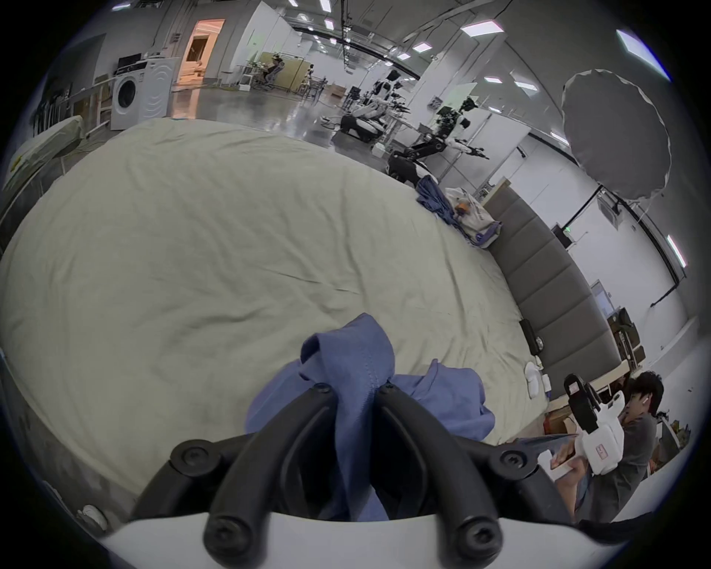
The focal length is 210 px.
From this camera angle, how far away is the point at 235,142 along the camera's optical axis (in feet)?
1.829

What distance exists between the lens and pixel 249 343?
9.99 inches

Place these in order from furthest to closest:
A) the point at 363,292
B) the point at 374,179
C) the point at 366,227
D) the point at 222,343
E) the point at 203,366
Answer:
the point at 374,179 > the point at 366,227 > the point at 363,292 > the point at 222,343 > the point at 203,366

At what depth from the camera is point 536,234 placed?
74.2 cm

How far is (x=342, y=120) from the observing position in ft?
10.129

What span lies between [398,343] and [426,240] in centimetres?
44.1

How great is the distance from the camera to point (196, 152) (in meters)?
0.439

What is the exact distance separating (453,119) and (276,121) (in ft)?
8.342

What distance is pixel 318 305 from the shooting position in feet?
1.124

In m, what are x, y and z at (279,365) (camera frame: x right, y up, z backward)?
(-0.103, -0.106, -0.257)

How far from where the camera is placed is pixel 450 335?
453mm

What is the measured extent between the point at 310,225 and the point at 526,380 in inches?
32.45

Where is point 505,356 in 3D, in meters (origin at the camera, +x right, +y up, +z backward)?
(0.464, -0.220, -0.522)

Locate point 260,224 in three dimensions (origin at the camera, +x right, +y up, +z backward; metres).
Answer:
(-0.193, 0.124, -0.389)

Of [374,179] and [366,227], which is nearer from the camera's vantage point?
[366,227]

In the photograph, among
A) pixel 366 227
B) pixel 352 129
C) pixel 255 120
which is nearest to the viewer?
pixel 366 227

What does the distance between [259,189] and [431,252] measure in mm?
539

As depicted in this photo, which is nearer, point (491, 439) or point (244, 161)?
point (491, 439)

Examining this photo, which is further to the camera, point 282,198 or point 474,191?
point 474,191

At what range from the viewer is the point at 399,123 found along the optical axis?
3263 mm

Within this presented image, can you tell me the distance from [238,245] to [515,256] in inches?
44.43

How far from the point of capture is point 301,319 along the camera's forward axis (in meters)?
0.313

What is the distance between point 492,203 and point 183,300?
139.6cm
